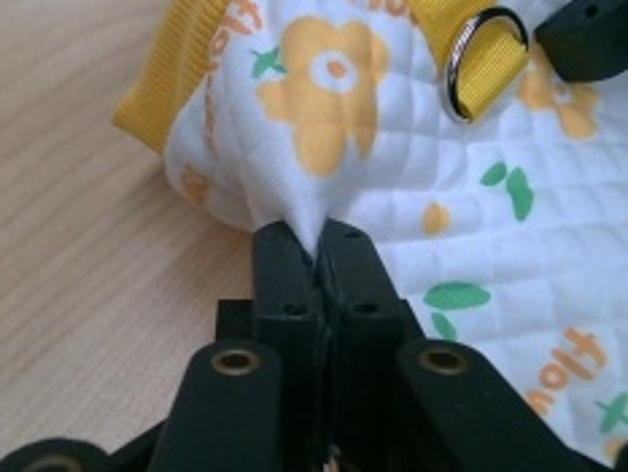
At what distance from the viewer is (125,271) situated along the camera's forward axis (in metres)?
0.159

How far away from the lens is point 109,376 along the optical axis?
145 mm

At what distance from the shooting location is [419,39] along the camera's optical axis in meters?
0.104

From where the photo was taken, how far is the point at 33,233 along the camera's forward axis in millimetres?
158

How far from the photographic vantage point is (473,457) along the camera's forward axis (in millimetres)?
57

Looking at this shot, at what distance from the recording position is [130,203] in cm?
16.8

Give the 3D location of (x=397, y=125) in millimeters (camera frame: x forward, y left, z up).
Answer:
(103, -14, 19)

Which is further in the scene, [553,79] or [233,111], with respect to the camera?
[553,79]

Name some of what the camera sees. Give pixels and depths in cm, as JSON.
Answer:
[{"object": "quilted cloth", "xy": [588, 222], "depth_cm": 11.9}]

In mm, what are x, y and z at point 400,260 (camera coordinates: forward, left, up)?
(106, -15, -4)

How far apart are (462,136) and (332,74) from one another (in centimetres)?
3.4

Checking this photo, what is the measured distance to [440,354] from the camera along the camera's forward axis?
0.240 ft

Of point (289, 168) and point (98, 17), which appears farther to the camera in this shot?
point (98, 17)

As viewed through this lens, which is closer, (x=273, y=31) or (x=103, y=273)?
(x=273, y=31)

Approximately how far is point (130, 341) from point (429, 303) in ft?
0.276

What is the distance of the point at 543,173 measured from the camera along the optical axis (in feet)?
0.408

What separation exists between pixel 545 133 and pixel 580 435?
63 millimetres
